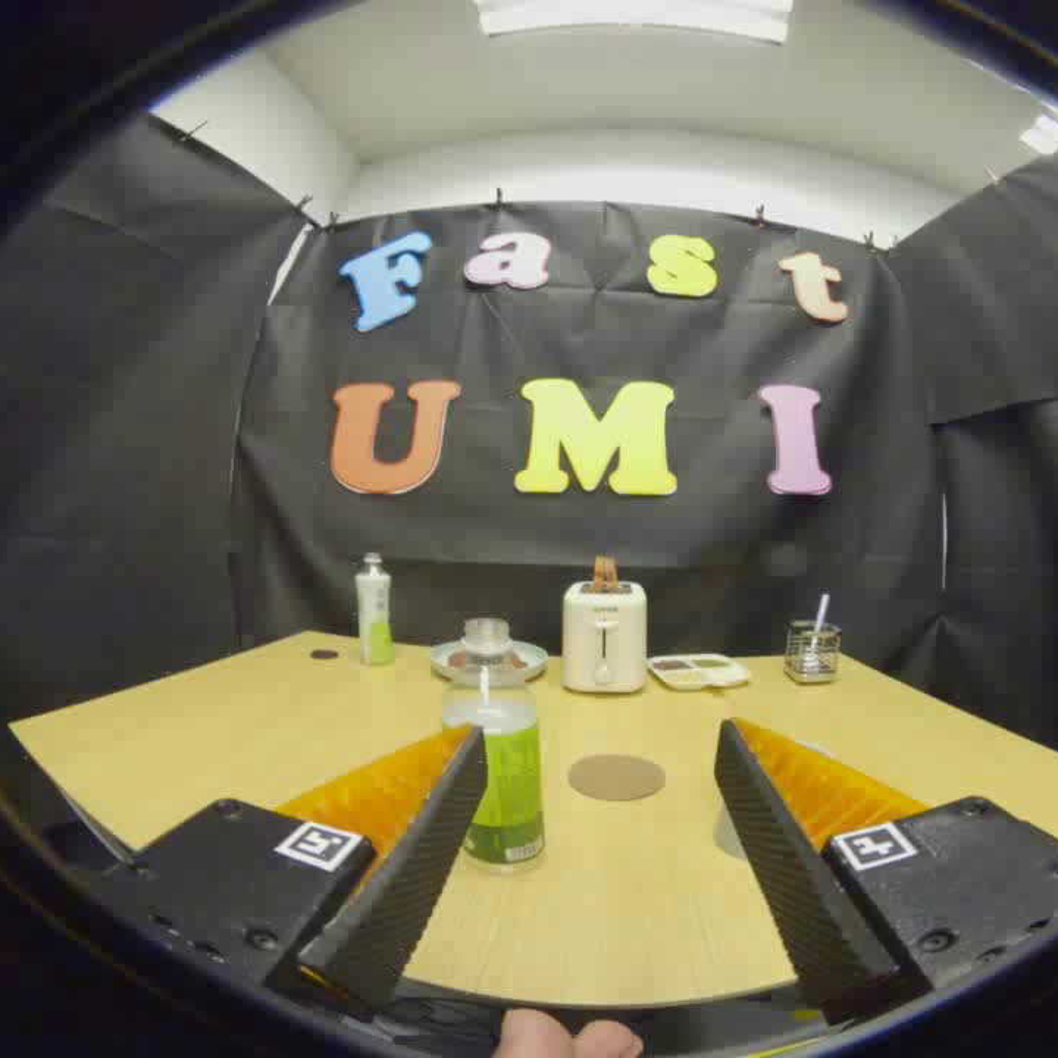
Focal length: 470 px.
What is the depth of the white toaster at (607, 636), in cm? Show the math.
Real span ≈ 12.2 cm
Opposite edges: (563, 636), (645, 636)
Span in pixels = 645 − 563 = 82 px
Distance from the camera = focal length × real span / span in pixels = 470 × 12.2 / 82 = 69.9 cm
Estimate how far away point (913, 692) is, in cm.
57.1
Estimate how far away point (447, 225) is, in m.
1.014
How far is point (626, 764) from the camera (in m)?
0.427
